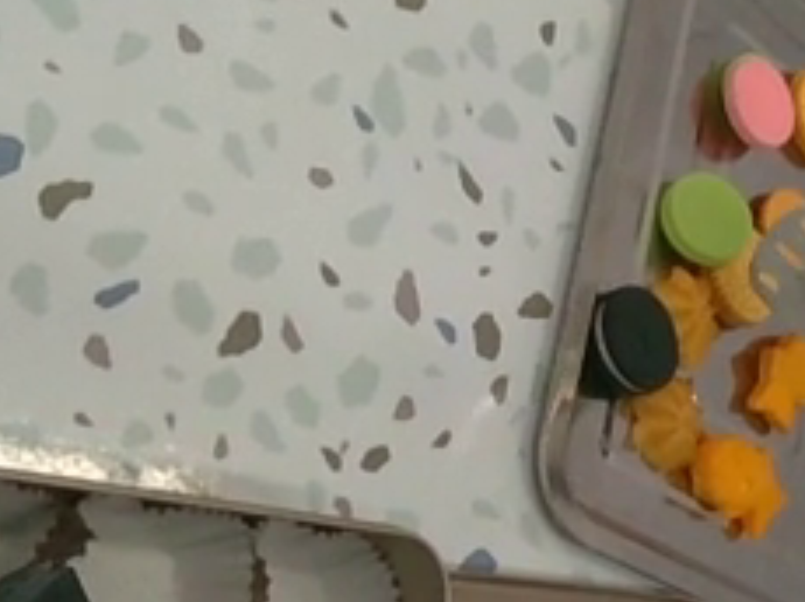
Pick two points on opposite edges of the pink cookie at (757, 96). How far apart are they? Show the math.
Actual size: about 4.6 cm
Edges: (757, 54), (757, 145)
Size in the image = 145 - 54 = 91 px
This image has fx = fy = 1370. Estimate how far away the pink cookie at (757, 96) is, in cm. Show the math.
Depth = focal length * actual size / size in the image = 1370 * 4.6 / 91 = 69.3 cm
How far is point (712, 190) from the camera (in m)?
0.623
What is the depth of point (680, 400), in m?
0.594
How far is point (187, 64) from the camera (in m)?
0.455
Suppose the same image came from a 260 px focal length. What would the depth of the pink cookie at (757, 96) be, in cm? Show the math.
Depth = focal length * actual size / size in the image = 260 * 4.6 / 91 = 13.1 cm
